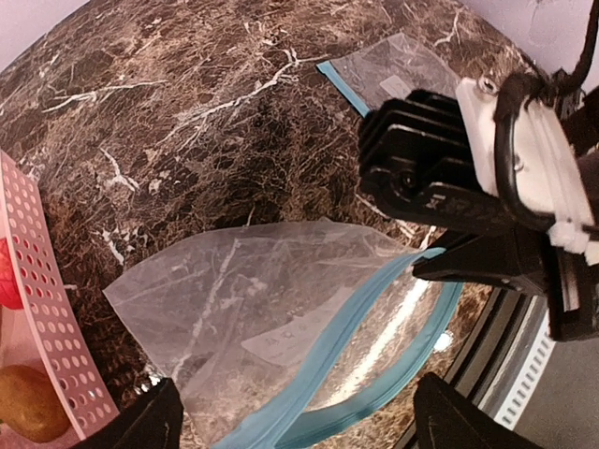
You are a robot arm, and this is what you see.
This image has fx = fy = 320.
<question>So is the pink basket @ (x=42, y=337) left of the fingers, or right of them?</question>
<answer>Left</answer>
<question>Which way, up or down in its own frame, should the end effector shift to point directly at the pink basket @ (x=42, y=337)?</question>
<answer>Down</answer>
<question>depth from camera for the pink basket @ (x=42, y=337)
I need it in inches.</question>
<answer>6.7 in</answer>
